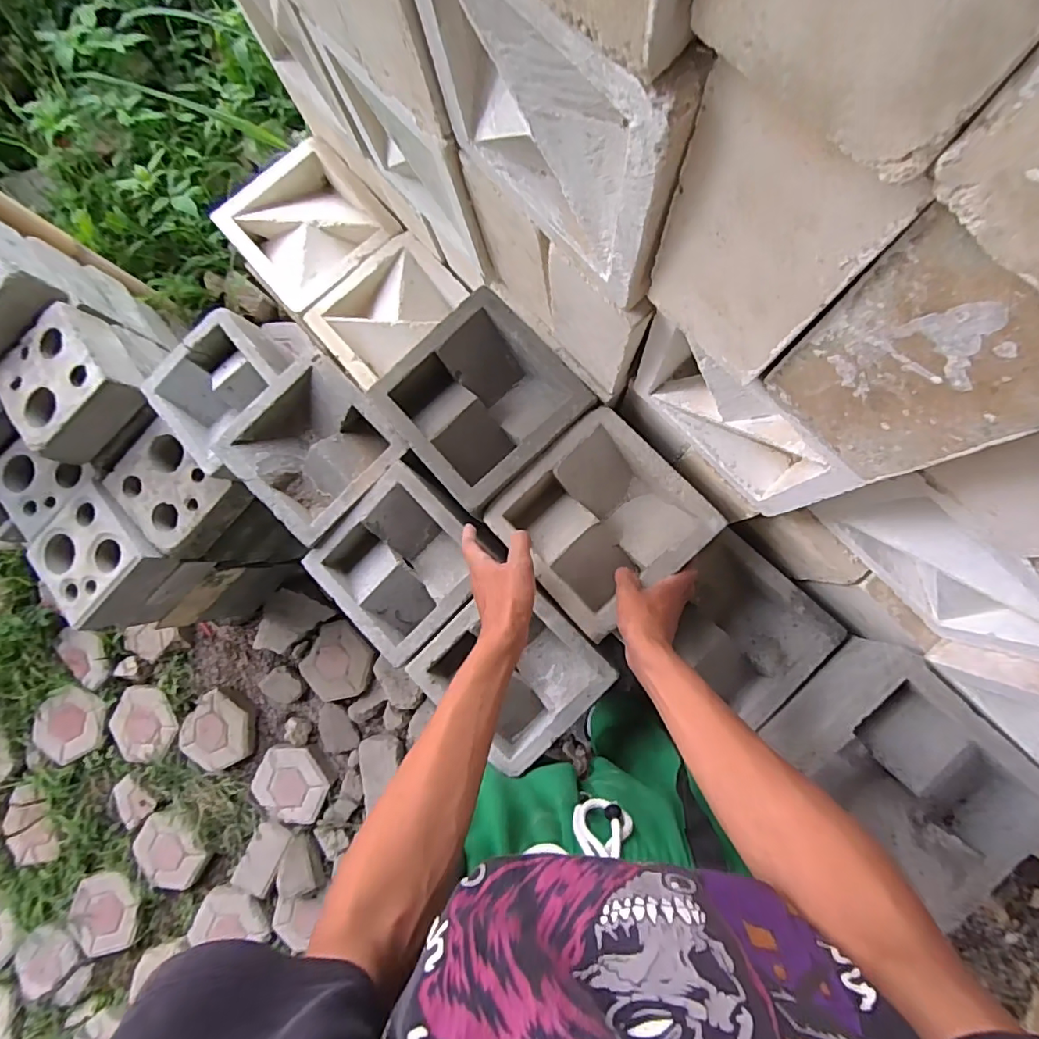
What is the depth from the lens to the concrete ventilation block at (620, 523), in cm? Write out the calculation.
Opposite edges: (540, 584), (670, 464)
Physical size across the line of sight ≈ 20.8 cm
Apparent size = √((670 - 540)² + (584 - 464)²) = 177 px
Focal length ≈ 530 px
Distance = focal length · physical size / apparent size = 530 · 20.8 / 177 = 62.3 cm
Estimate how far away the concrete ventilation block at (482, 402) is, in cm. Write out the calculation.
Opposite edges: (419, 458), (543, 341)
Physical size across the line of sight ≈ 21.5 cm
Apparent size = √((543 - 419)² + (458 - 341)²) = 170 px
Distance = focal length · physical size / apparent size = 530 · 21.5 / 170 = 67.0 cm
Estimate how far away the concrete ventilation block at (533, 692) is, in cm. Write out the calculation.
Opposite edges: (456, 616), (568, 731)
Physical size across the line of sight ≈ 21.8 cm
Apparent size = √((568 - 456)² + (731 - 616)²) = 161 px
Distance = focal length · physical size / apparent size = 530 · 21.8 / 161 = 71.8 cm
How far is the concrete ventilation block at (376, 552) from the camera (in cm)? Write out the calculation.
Opposite edges: (345, 615), (452, 510)
Physical size across the line of sight ≈ 20.8 cm
Apparent size = √((452 - 345)² + (615 - 510)²) = 150 px
Distance = focal length · physical size / apparent size = 530 · 20.8 / 150 = 73.5 cm
